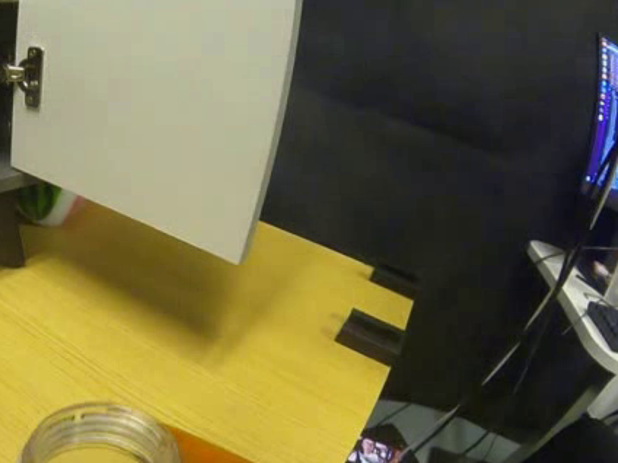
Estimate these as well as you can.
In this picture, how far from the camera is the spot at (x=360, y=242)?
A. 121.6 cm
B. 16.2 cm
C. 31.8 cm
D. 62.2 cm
A.
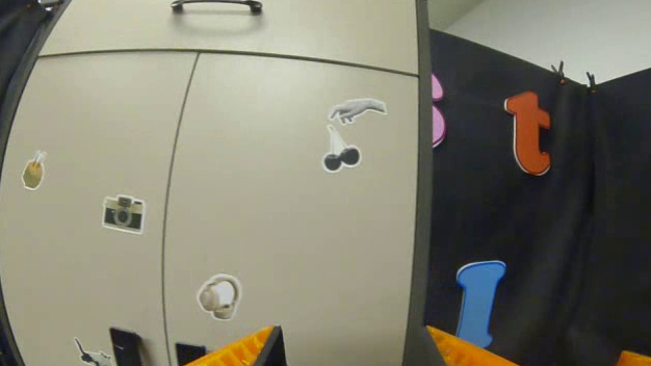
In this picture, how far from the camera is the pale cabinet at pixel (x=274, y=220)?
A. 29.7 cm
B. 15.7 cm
A.
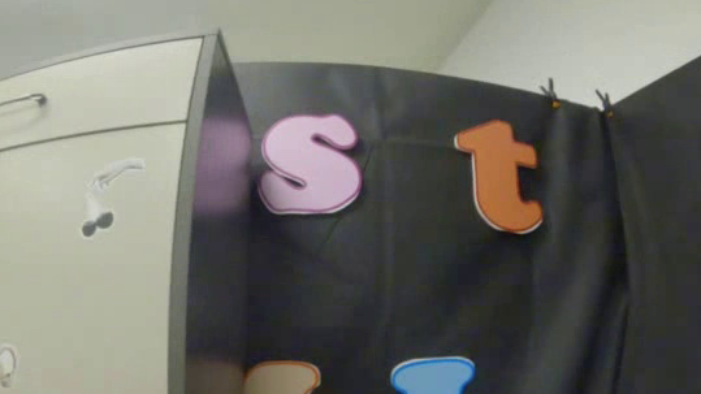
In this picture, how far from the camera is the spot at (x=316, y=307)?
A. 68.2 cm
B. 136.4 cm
A.
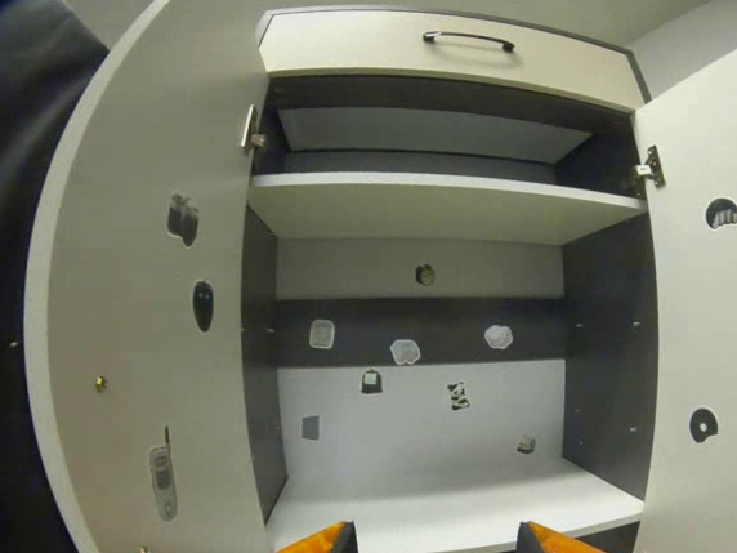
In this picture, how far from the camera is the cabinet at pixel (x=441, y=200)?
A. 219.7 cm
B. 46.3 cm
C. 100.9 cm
B.
